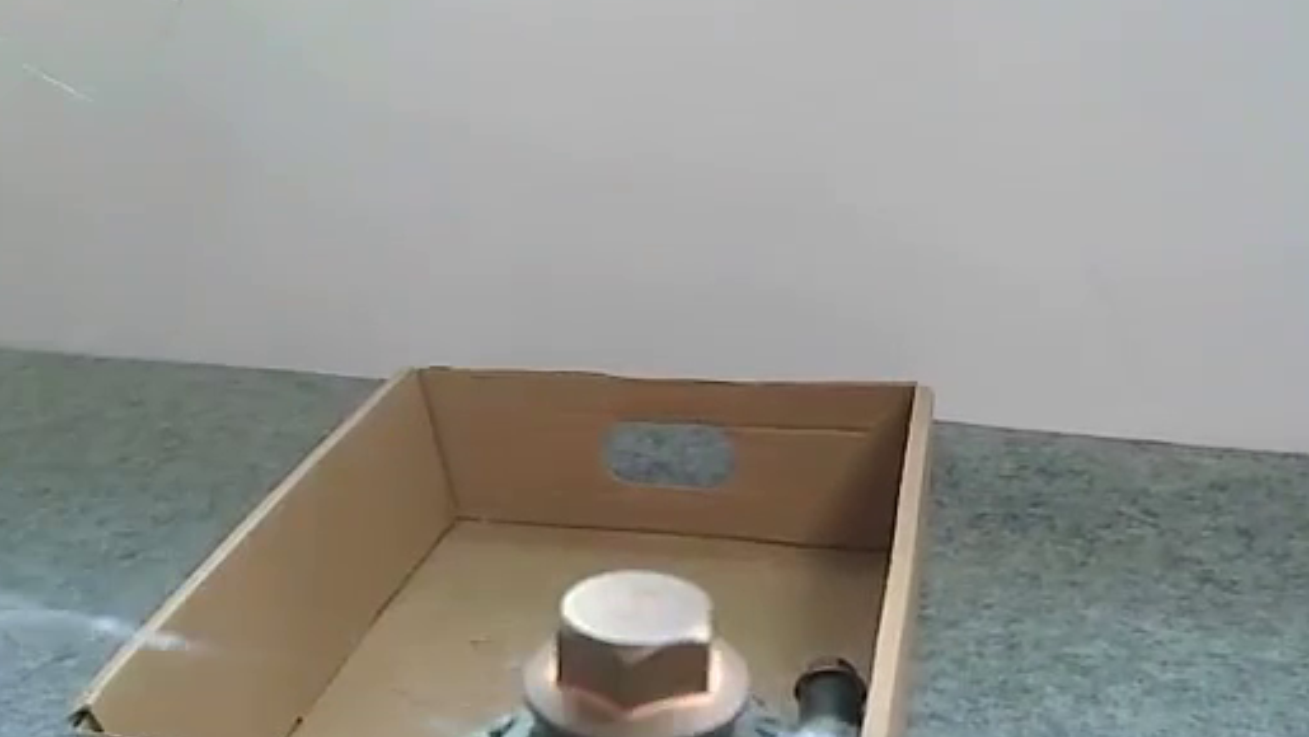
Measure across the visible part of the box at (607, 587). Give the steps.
Physical size ≈ 19.9 cm
Opposite edges: (90, 684), (922, 529)
Size in the image = sqrt((922 - 90)^2 + (684 - 529)^2) = 846 px
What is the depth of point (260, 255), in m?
0.516
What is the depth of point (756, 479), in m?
0.384
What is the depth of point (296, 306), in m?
0.526
